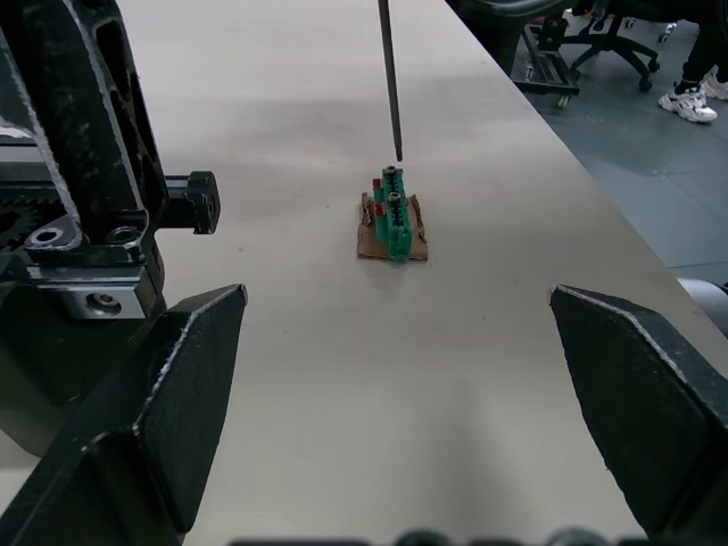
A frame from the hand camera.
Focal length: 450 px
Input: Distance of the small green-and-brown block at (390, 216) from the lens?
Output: 6.7 in from the camera.
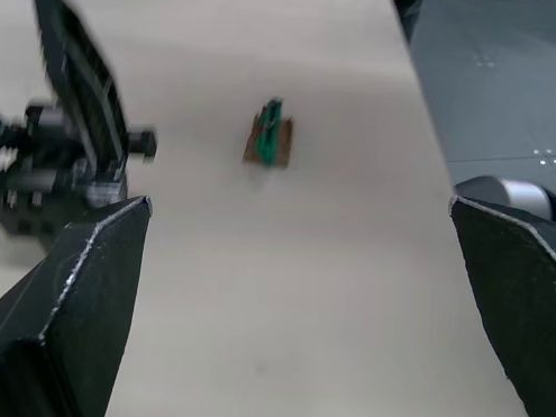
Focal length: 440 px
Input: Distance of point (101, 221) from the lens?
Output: 3.0 in from the camera.
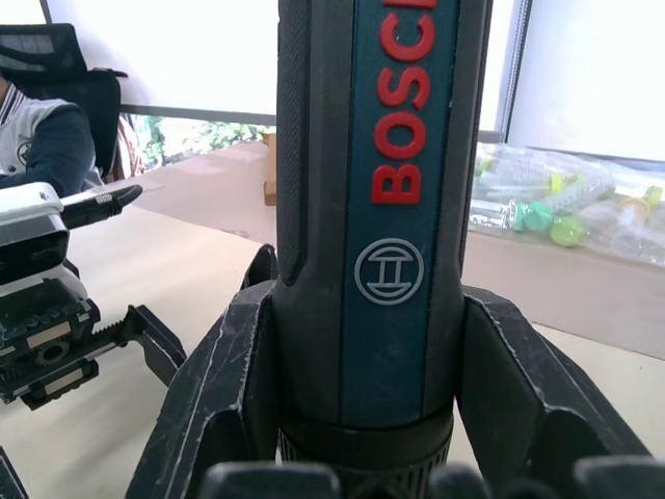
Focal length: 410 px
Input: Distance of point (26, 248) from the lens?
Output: 7.2 in from the camera.
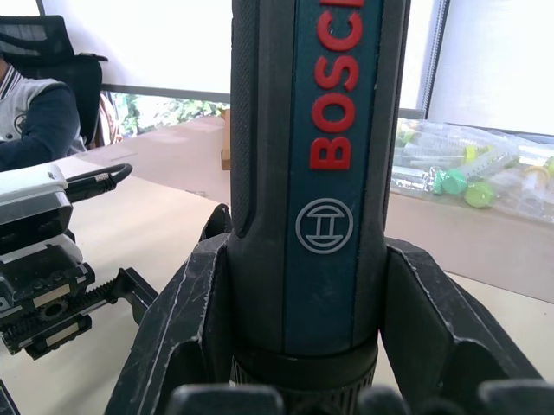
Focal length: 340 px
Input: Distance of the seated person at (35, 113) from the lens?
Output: 40.2 in from the camera.
